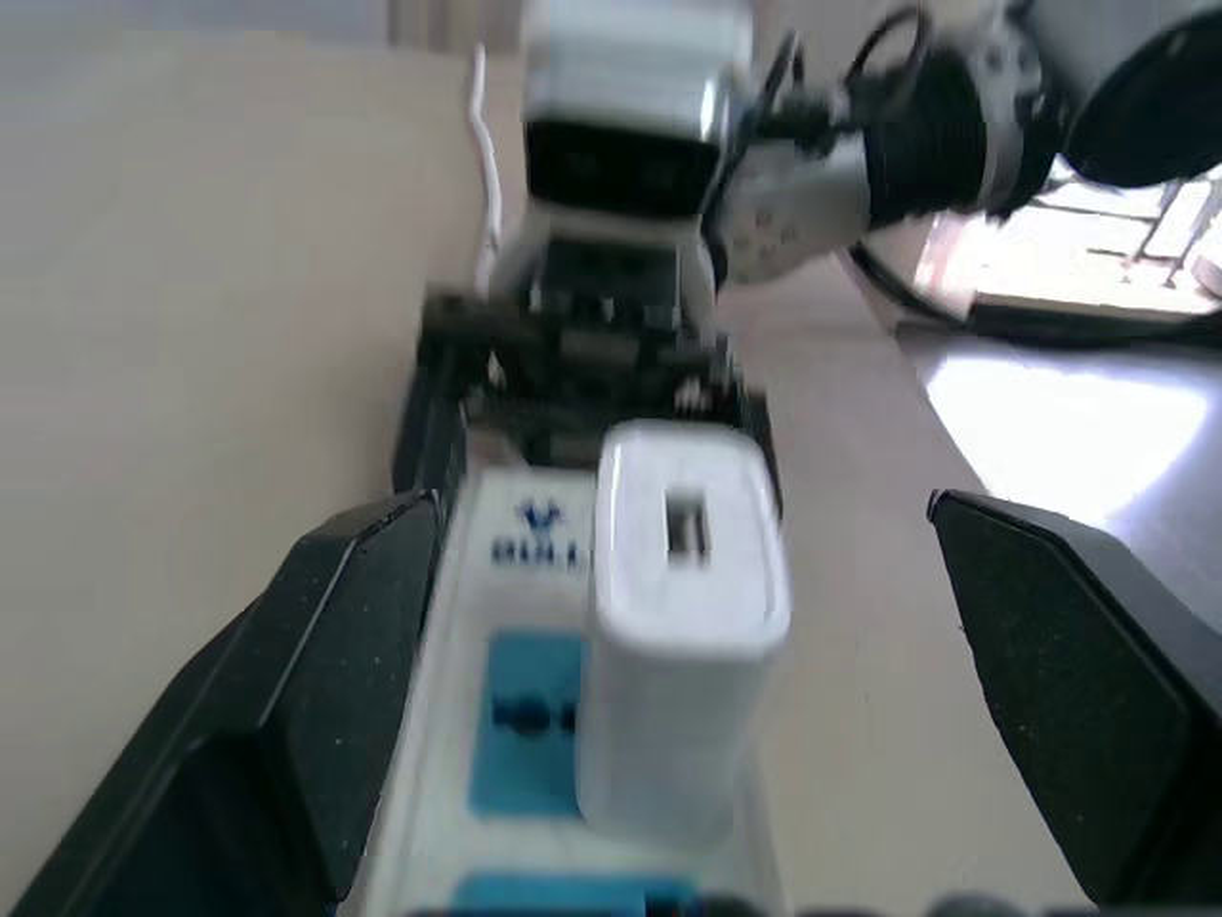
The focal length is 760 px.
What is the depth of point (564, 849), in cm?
12.5
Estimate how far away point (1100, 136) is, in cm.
23.7
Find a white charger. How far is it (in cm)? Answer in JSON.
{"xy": [690, 619], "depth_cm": 10.1}
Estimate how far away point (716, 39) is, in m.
0.152
